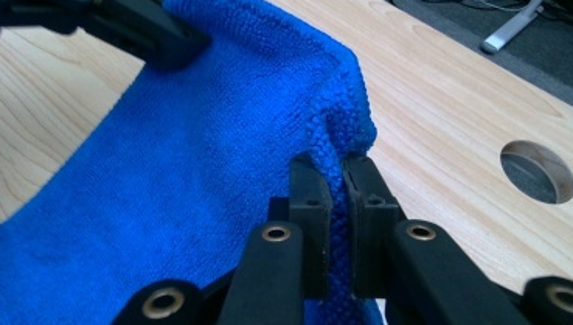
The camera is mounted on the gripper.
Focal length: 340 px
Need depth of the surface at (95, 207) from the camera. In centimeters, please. 15.8
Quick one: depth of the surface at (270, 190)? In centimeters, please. 10.9
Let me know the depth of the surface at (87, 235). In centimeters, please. 15.7
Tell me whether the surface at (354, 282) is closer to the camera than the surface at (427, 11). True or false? true
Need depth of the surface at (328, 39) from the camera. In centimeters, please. 10.6
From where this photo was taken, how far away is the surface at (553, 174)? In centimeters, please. 22.2
